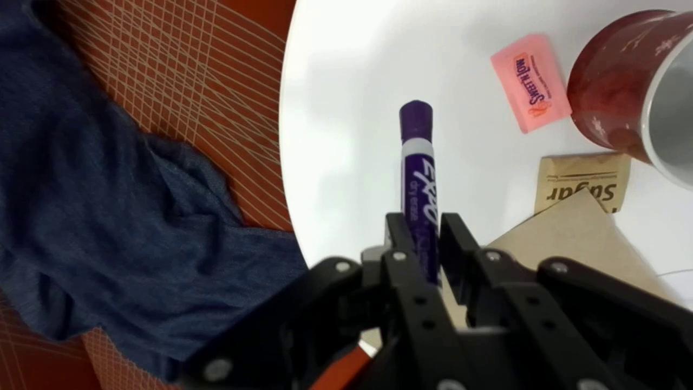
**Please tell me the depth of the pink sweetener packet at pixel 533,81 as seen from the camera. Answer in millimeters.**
276

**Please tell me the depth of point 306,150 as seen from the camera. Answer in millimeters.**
315

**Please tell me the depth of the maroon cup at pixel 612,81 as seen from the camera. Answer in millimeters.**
227

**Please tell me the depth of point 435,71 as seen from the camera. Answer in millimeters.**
284

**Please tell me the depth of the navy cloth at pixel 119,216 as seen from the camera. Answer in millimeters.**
592

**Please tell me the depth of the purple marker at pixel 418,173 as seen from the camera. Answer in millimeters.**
184

